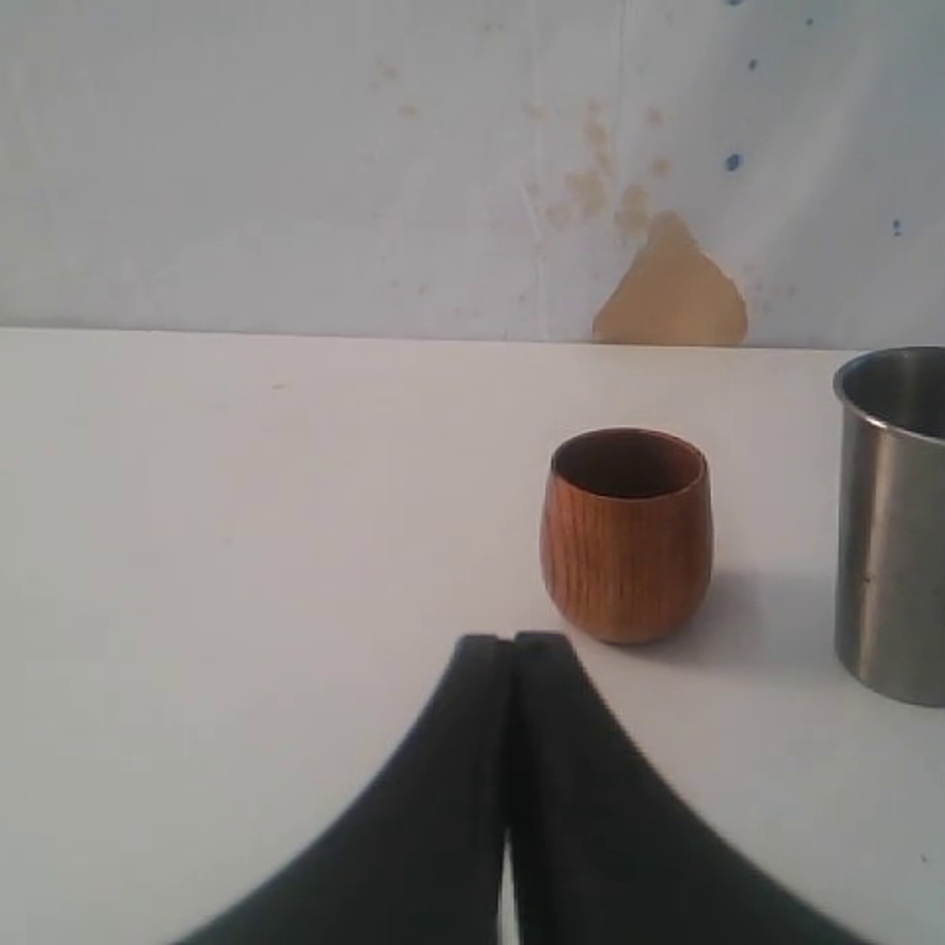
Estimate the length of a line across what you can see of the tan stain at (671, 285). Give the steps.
Real span ≈ 9.4 cm
Endpoints: (670, 342), (674, 213)
Span in the image = √((674 - 670)² + (342 - 213)²) = 129 px
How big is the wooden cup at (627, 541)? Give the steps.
Real span ≈ 9.7 cm
Endpoints: (627, 430), (627, 642)
Span in the image = 642 - 430 = 212 px
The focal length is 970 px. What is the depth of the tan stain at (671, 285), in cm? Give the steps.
Distance from the camera = focal length · real span / span in the image = 970 · 9.4 / 129 = 70.7 cm
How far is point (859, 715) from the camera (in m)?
0.384
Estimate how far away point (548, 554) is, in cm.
42.8
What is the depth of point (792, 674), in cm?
40.6
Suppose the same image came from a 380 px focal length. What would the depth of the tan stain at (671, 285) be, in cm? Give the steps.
Distance from the camera = focal length · real span / span in the image = 380 · 9.4 / 129 = 27.7 cm
